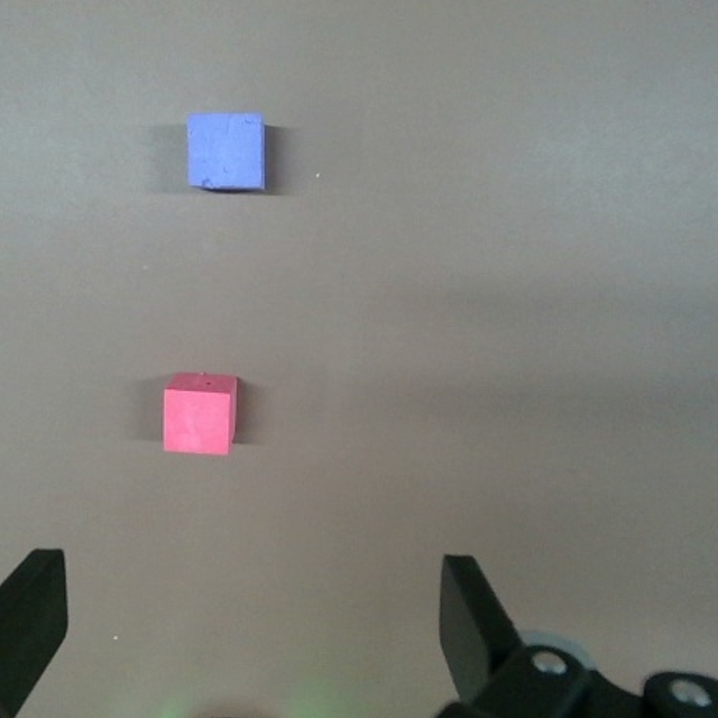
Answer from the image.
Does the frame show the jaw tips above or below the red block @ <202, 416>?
Below.

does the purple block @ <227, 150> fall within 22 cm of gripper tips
No.

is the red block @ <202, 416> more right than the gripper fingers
No.

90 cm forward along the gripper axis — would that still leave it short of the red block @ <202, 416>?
No.

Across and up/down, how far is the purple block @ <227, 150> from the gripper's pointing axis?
Left: 4.6 cm and up: 19.5 cm.

